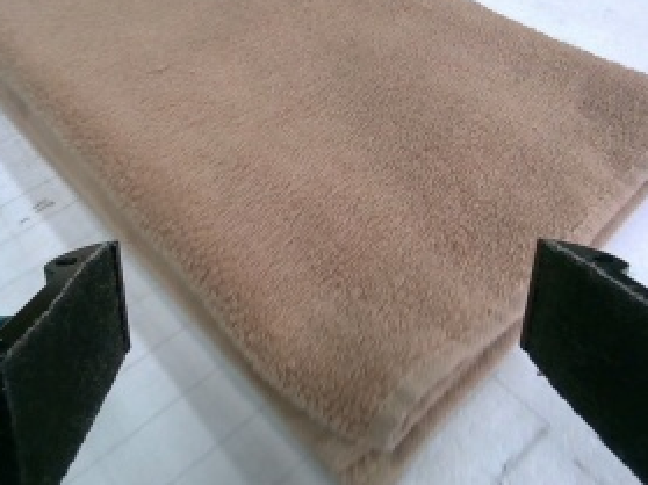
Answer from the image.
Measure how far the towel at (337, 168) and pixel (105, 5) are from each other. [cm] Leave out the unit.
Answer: 15.8
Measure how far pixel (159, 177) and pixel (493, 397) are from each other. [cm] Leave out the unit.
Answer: 12.7
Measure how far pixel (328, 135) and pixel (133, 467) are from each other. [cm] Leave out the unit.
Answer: 12.8
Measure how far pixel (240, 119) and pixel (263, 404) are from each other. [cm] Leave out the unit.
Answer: 10.5
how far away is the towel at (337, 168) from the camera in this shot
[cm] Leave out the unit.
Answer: 17.8
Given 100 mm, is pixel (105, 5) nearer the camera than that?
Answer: no
